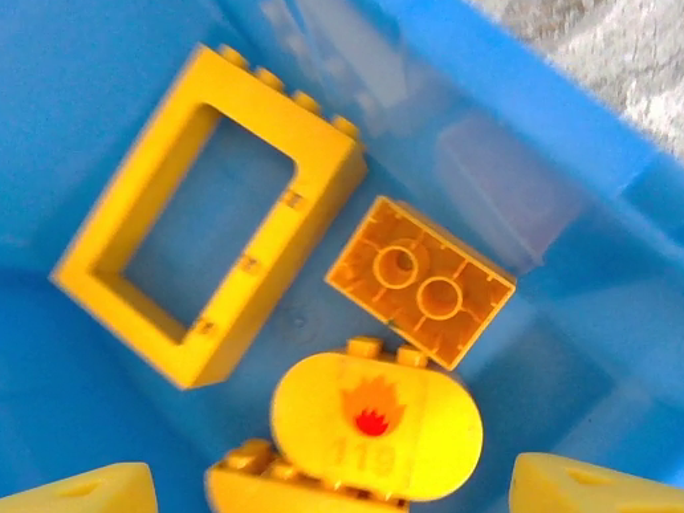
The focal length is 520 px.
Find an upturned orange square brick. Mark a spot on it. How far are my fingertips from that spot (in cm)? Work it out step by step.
Where the fingertips would meet: at (332, 484), depth: about 9.3 cm
Upturned orange square brick: at (420, 281), depth: about 15.3 cm
Ahead = object depth - fingertip depth = 15.3 - 9.3 = 6.0 cm
Right of the fingertips: about 2.7 cm
Down from the fingertips: about -3.7 cm
Distance = sqrt(ahead^2 + right^2 + down^2) = sqrt(6.0^2 + 2.7^2 + (-3.7)^2) = 7.5 cm
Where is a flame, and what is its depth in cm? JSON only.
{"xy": [378, 427], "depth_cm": 15.1}
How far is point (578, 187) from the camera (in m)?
0.08
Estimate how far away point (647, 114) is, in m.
0.17
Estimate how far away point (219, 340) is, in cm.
16.4
